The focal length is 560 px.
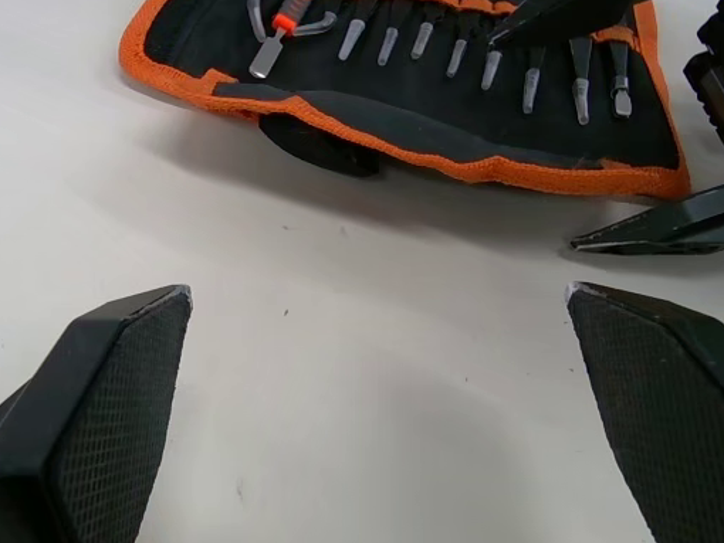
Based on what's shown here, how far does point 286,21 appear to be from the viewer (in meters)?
0.225

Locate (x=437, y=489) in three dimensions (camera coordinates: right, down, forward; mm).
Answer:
(17, 51, 133)

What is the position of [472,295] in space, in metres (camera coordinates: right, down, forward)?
(0.033, 0.007, 0.170)

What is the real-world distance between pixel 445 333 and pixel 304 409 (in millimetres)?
45

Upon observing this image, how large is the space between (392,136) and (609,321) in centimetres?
9.3

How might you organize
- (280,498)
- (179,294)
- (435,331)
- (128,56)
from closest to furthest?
(179,294)
(280,498)
(435,331)
(128,56)

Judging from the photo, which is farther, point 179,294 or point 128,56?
point 128,56

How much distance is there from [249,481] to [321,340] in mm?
41

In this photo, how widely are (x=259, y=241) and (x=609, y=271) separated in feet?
0.364

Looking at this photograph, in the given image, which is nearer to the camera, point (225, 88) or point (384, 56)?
point (225, 88)

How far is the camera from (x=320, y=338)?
6.16 inches

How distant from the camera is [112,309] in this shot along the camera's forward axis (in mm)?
78

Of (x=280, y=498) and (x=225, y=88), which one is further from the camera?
(x=225, y=88)

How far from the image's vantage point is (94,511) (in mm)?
64

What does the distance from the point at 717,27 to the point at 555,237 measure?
3.44 inches

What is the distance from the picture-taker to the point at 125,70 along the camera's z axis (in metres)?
0.202

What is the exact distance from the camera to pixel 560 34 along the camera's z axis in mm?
200

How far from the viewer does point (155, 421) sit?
84mm

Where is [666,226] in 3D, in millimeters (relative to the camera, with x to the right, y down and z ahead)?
(92, -14, 172)

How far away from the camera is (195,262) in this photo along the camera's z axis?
0.546 feet

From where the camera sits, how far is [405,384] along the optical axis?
150 mm

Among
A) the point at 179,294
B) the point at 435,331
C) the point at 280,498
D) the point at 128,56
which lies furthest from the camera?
the point at 128,56

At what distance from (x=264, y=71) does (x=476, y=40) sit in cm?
9.1
